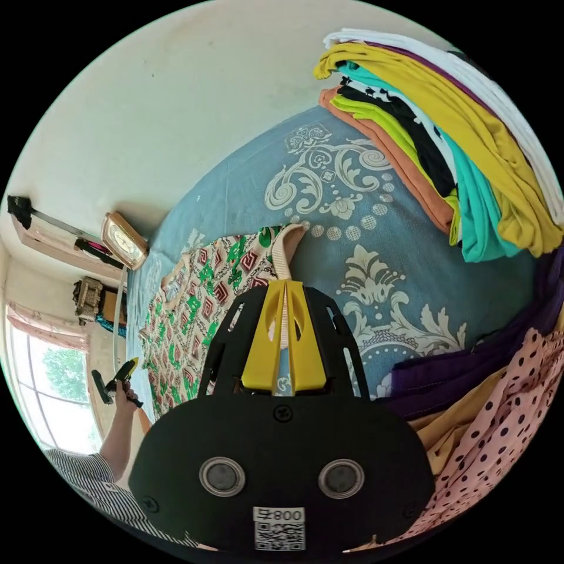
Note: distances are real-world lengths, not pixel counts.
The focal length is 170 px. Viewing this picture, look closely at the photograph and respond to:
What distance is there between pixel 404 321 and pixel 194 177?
666 mm

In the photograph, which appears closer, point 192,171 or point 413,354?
point 413,354

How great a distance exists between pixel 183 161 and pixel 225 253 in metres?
0.425

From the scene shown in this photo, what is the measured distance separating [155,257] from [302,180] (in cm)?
62.5

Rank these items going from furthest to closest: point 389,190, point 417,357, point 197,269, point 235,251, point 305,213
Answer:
point 197,269, point 235,251, point 305,213, point 389,190, point 417,357

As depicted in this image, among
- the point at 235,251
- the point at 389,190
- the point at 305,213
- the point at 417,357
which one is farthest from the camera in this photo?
the point at 235,251

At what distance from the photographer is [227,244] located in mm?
267

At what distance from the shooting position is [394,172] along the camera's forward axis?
143 millimetres

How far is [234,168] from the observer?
32.9 centimetres

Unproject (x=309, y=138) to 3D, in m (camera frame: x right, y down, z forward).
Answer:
(0.046, -0.272, 0.229)

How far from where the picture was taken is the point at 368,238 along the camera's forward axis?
14.9 centimetres

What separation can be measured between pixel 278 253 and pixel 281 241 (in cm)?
1.4

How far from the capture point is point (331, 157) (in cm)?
19.5

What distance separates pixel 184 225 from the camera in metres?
0.410

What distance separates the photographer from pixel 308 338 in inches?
3.02

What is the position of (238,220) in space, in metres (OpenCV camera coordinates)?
(-0.080, -0.118, 0.269)

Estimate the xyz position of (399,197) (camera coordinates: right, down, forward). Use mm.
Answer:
(125, -97, 136)

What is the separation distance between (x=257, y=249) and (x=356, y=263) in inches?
4.89

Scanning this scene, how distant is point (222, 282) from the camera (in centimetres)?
24.7

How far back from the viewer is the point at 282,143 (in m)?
0.262

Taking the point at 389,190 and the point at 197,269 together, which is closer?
the point at 389,190

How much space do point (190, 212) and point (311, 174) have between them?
37.4 centimetres

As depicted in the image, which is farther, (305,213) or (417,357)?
(305,213)
